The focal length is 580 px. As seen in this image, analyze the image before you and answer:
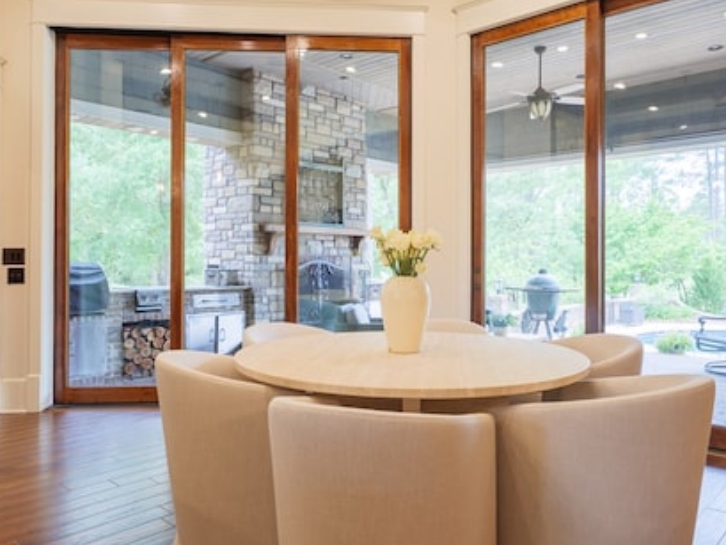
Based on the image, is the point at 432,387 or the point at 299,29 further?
the point at 299,29

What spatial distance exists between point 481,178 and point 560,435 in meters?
2.89

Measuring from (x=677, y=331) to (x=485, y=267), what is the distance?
1312mm

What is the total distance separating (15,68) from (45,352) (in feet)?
6.53

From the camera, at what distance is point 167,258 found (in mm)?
4334

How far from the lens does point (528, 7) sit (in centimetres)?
384

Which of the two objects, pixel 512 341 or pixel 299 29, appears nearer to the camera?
pixel 512 341

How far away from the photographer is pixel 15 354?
13.4ft

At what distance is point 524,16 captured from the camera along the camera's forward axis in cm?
388

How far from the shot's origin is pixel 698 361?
11.3ft

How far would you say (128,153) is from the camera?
4.33m

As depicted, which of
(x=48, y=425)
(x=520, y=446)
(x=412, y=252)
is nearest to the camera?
(x=520, y=446)

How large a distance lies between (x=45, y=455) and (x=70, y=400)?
3.95 ft

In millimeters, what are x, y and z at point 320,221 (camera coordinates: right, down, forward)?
(-325, -400, 4466)

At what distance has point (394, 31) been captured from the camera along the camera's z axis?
13.8 feet

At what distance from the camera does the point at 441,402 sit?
2.09 metres

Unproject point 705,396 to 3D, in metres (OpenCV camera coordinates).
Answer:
(0.93, 0.34, 1.58)

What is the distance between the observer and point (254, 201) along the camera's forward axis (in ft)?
15.0

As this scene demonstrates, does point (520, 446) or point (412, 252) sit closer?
point (520, 446)

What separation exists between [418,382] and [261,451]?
0.55 meters

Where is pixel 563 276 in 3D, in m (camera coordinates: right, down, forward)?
(1.34, 0.02, 3.86)

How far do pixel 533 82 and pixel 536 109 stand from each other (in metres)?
0.20

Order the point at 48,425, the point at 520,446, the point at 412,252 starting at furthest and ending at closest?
the point at 48,425
the point at 412,252
the point at 520,446
